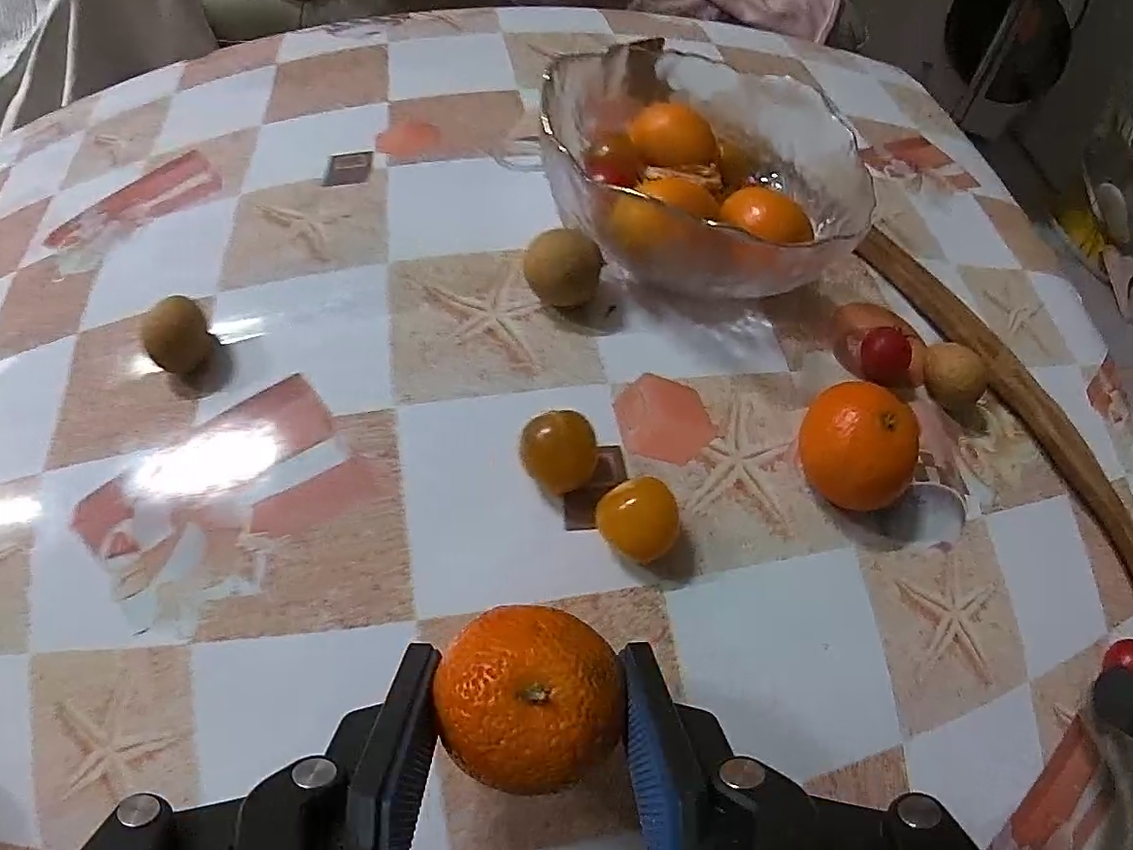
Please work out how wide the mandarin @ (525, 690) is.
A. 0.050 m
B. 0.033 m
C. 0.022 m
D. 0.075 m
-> B. 0.033 m
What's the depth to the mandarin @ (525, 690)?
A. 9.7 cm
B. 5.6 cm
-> A. 9.7 cm
